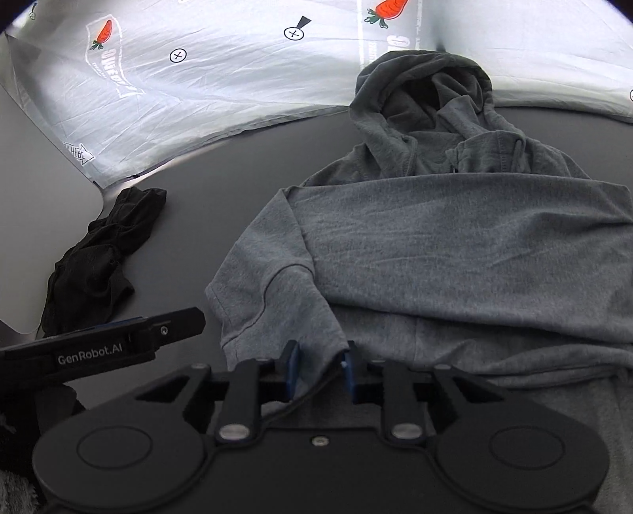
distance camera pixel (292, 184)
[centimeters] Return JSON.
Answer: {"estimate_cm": 31.9}
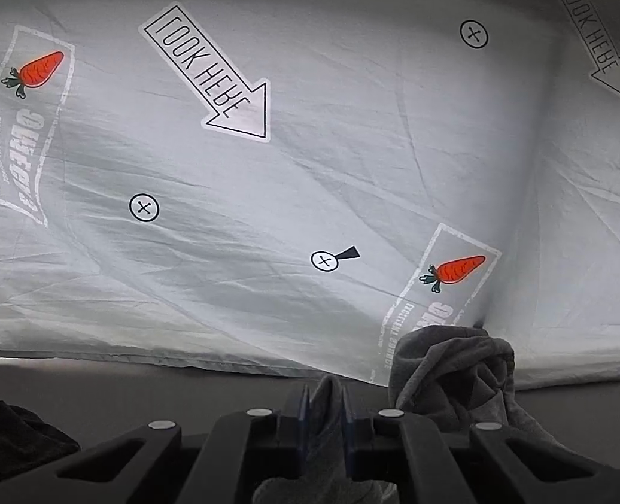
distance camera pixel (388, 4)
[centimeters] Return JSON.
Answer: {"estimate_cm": 34.9}
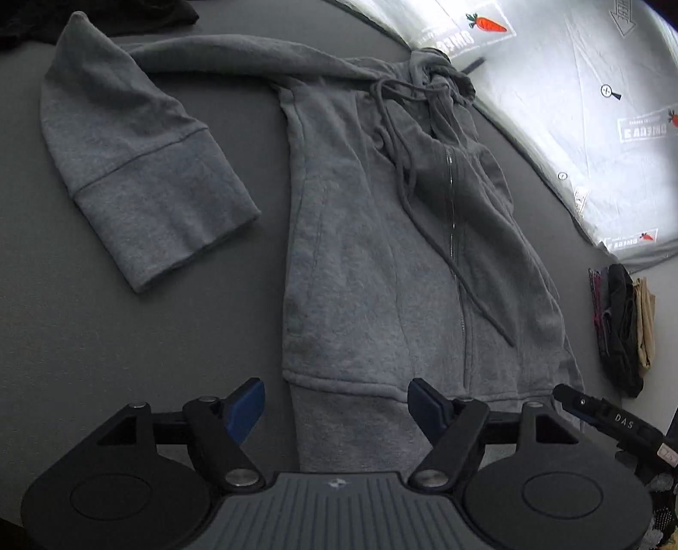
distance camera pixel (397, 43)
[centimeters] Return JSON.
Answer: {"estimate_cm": 45.7}
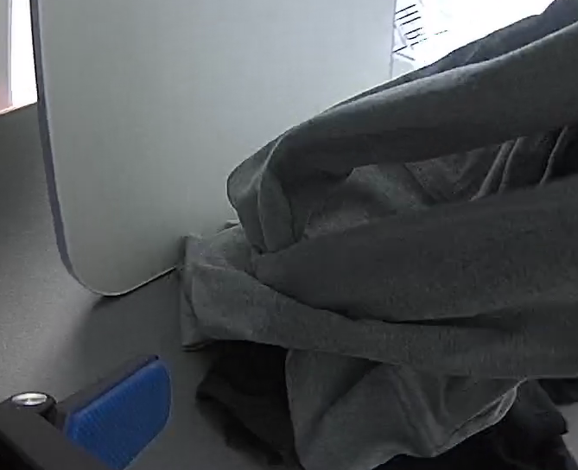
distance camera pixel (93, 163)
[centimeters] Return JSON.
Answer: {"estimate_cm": 40.1}
